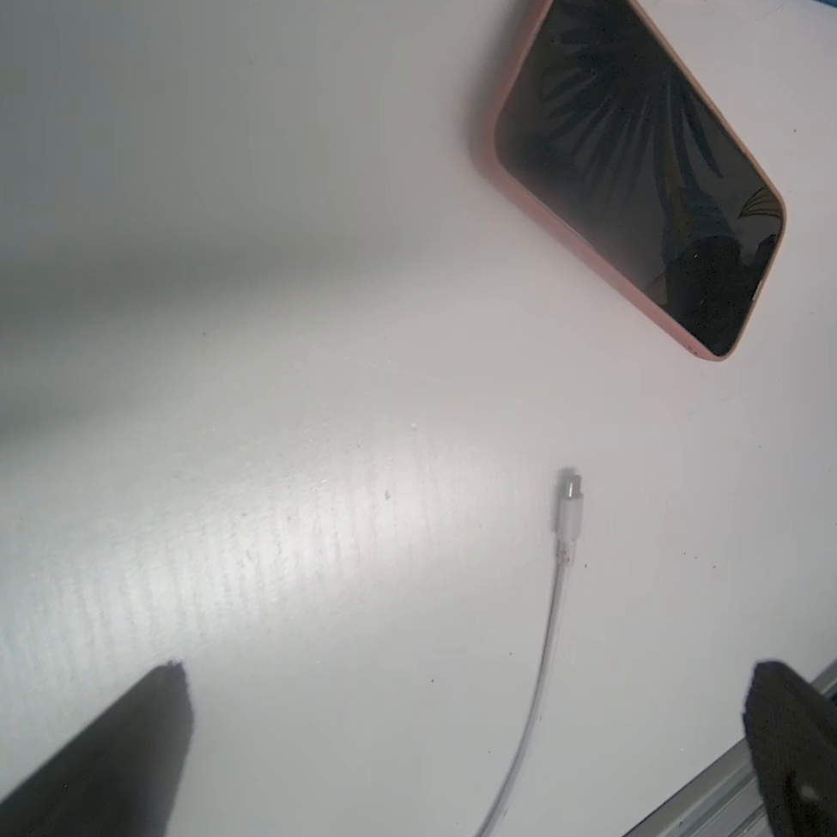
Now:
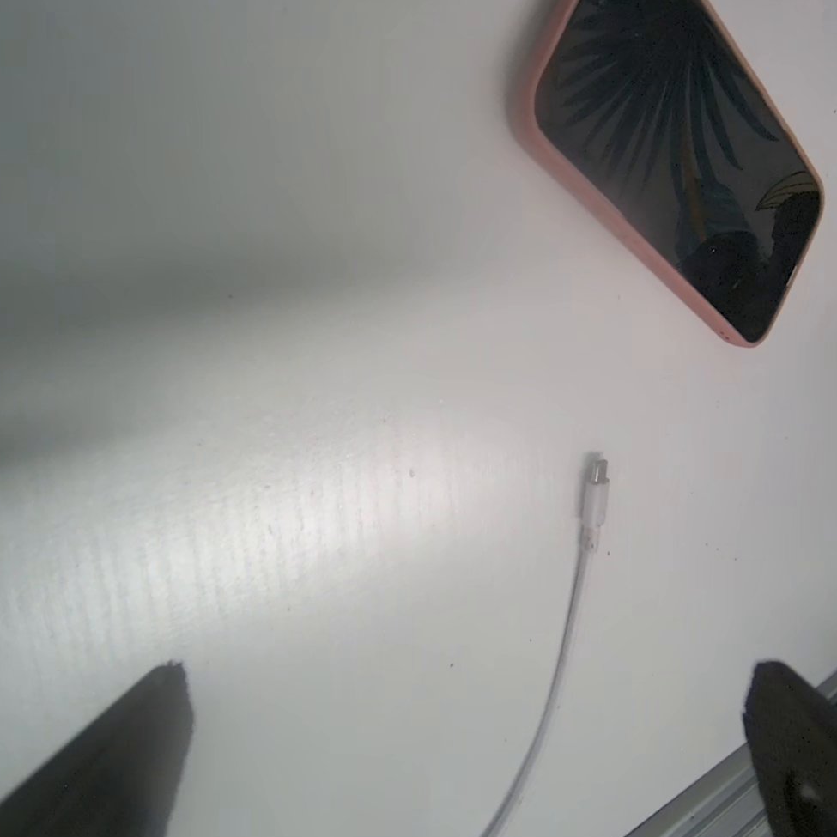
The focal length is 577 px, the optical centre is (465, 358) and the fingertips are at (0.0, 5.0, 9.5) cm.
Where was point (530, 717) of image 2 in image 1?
[513, 729]
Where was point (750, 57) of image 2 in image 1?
[706, 87]
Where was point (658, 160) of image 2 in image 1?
[625, 179]
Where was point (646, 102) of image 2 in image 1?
[605, 131]
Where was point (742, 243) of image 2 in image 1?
[724, 249]
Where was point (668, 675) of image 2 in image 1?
[653, 683]
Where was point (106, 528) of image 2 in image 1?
[88, 559]
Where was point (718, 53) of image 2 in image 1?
[675, 83]
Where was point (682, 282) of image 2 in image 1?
[647, 301]
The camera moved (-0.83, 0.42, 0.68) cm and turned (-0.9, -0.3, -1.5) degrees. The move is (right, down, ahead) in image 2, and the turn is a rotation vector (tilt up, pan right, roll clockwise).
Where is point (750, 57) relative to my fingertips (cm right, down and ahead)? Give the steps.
Match in image 1: (706, 87)
Lens distortion: small
With the camera's turn undone = (706, 87) rotated by (0.9, 0.3, 1.5) degrees = (719, 82)
Parallax in x = 719 - 750 = -31 px
Pixels from centre = 719 - 465 = 254 px
Depth = (focal length * move right - pixels from centre * move ahead) / parallax = (577 * (-0.83) - 254 * 0.68) / (-31) = (-478.91 - 172.72) / (-31) = -651.63 / (-31) = 21.0 cm
Right of the camera: about 10.4 cm
Down from the camera: about -10.2 cm
From the fingertips = (right, down, depth) - fingertips = (10.4, -10.2, 21.0) - (0.0, 5.0, 9.5) = (10.4, -15.2, 11.5) cm
Between the fingers? no
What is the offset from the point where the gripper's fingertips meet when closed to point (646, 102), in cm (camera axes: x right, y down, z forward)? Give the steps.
Match in image 1: (605, 131)
Lens distortion: small
With the camera's turn undone = (605, 131) rotated by (0.9, 0.3, 1.5) degrees = (615, 124)
Parallax in x = 615 - 646 = -31 px
Pixels from centre = 615 - 465 = 150 px
Depth = (focal length * move right - pixels from centre * move ahead) / parallax = (577 * (-0.83) - 150 * 0.68) / (-31) = (-478.91 - 102) / (-31) = -580.91 / (-31) = 18.7 cm
Right of the camera: about 5.9 cm
Down from the camera: about -7.8 cm
From the fingertips = (right, down, depth) - fingertips = (5.9, -7.8, 18.7) - (0.0, 5.0, 9.5) = (5.9, -12.8, 9.2) cm
Between the fingers? no
